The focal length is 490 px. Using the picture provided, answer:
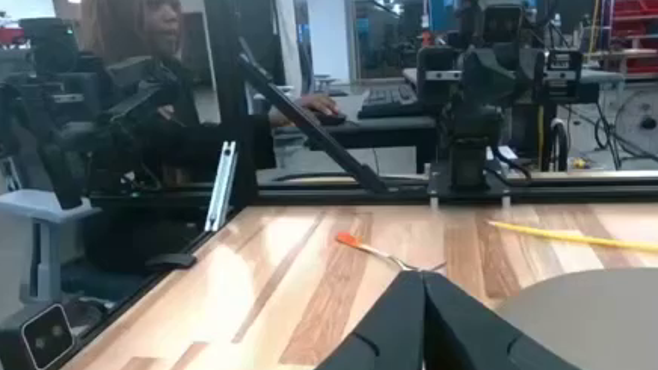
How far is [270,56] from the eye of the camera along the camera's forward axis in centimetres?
361.9

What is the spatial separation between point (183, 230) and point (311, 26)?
4.059 meters

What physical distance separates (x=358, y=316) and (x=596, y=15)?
482.7cm

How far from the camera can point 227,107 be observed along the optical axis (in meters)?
0.774

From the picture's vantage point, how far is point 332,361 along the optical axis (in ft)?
0.218

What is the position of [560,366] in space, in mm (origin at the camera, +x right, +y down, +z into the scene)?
(31, 24, 62)

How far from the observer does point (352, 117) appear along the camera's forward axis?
45.96 inches

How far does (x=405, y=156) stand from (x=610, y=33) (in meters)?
4.152

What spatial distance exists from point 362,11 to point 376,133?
11.908ft

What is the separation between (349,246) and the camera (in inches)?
24.34

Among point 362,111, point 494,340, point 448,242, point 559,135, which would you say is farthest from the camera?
point 559,135

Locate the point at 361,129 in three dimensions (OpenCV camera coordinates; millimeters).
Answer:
(75, -123, 1106)

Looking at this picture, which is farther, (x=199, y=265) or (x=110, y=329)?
(x=199, y=265)

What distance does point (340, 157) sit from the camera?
30.00 inches

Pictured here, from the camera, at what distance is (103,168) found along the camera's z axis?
2.724 feet

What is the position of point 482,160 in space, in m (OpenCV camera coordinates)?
(0.230, -0.036, 0.725)

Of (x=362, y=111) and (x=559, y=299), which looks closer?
(x=559, y=299)

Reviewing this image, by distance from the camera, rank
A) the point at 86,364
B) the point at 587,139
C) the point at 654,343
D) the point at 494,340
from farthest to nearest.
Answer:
the point at 587,139
the point at 86,364
the point at 654,343
the point at 494,340

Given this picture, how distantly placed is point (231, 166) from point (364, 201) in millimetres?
210

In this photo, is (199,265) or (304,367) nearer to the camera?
(304,367)

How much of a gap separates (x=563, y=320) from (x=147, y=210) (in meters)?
0.664

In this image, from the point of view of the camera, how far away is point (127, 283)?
627 mm

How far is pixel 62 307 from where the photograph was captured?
1.393ft
